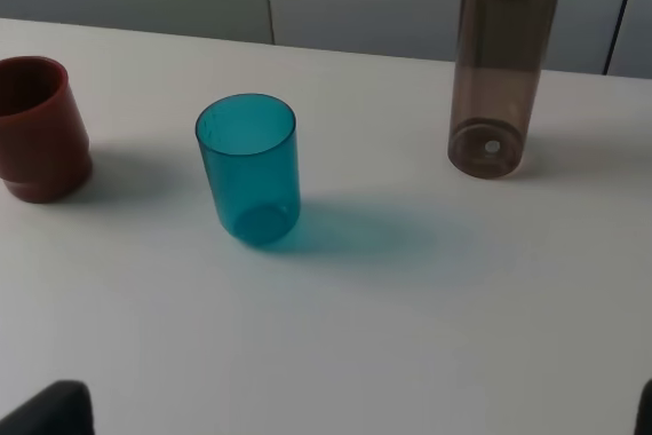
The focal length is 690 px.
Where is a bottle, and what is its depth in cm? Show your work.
Location: (501, 60)
Opposite edges: (457, 56), (540, 65)
Size in the image = sqrt((540 - 457)^2 + (65 - 56)^2) = 83 px
Actual size ≈ 6.1 cm
Depth = focal length * actual size / size in the image = 690 * 6.1 / 83 = 50.7 cm
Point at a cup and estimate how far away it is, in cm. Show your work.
Location: (252, 169)
Opposite edges: (243, 94), (252, 245)
Size in the image = sqrt((252 - 243)^2 + (245 - 94)^2) = 151 px
Actual size ≈ 11.3 cm
Depth = focal length * actual size / size in the image = 690 * 11.3 / 151 = 51.6 cm
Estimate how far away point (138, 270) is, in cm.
50.9
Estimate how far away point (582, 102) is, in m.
0.656
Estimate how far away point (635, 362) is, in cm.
45.9
